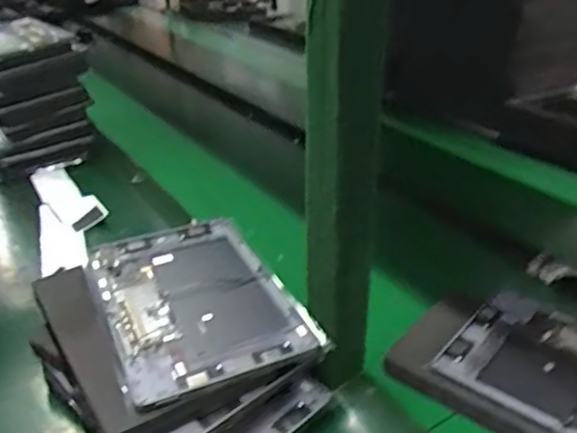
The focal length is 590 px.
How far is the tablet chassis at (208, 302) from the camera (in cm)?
58.9
